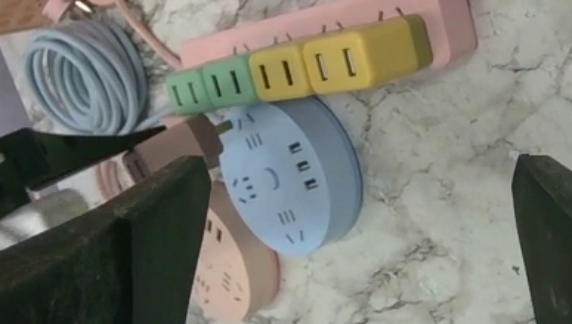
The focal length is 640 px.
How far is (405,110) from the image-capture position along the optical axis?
0.357 metres

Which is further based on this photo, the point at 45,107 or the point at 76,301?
the point at 45,107

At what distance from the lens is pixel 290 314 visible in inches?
20.40

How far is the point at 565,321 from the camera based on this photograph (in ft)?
0.354

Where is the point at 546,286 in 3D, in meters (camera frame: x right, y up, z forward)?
(0.050, -0.024, 0.120)

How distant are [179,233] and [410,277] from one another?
29.0cm

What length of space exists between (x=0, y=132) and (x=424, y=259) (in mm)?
622

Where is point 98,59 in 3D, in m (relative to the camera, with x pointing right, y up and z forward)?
(-0.147, 0.082, 0.534)

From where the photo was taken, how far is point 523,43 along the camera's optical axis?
0.286 metres

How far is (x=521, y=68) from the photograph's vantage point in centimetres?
29.1

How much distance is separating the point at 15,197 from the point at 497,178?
218 millimetres

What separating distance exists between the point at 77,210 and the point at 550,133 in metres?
0.206

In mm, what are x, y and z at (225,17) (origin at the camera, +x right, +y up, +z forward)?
(-41, 102, 454)

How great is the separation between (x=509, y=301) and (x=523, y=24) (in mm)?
155

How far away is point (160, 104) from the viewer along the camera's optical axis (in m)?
0.561

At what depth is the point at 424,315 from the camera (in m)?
0.403

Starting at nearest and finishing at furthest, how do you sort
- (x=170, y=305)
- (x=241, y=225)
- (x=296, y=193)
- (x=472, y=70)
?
1. (x=170, y=305)
2. (x=472, y=70)
3. (x=296, y=193)
4. (x=241, y=225)

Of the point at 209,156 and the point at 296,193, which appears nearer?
the point at 209,156

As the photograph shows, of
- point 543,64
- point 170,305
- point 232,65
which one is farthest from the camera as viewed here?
point 232,65

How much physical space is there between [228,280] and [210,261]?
0.023 m

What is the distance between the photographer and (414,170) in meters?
0.368

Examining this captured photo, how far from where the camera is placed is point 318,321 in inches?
19.41
